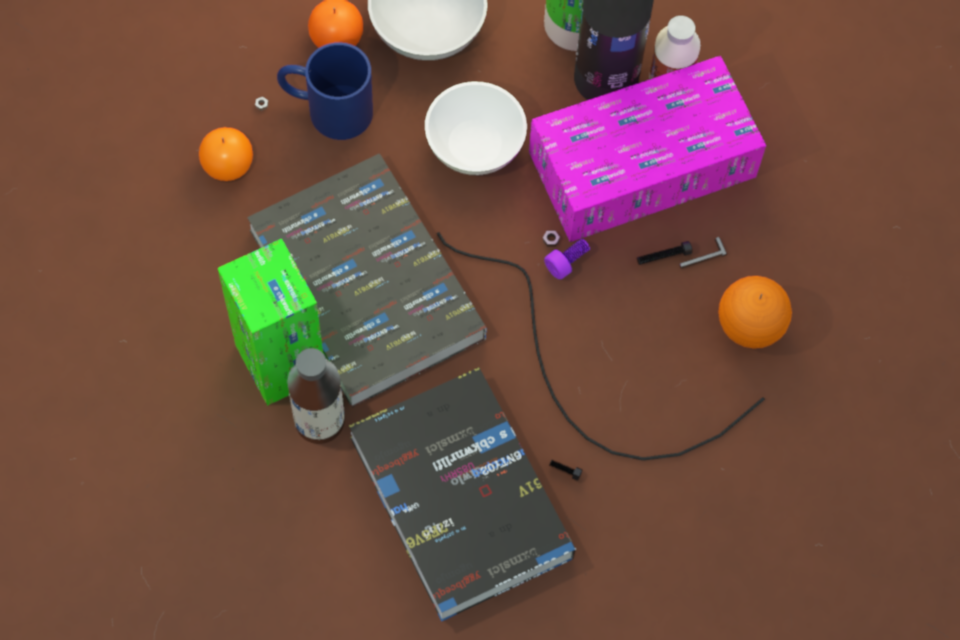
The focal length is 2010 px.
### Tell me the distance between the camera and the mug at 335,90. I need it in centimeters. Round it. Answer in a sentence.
From where the picture was taken, the mug at 335,90 is about 232 centimeters away.

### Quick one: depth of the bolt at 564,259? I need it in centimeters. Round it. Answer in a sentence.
The depth at the bolt at 564,259 is 221 centimeters.

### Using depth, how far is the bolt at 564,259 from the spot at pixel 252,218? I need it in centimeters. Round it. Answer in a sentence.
The real-world distance between the bolt at 564,259 and the spot at pixel 252,218 is approximately 35 centimeters.

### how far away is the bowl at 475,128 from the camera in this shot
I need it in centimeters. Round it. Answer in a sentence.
Along the camera's viewing axis, the bowl at 475,128 is 231 centimeters out.

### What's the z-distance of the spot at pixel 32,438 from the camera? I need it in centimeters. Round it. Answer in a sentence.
Looking through the camera, the spot at pixel 32,438 is about 215 centimeters away.

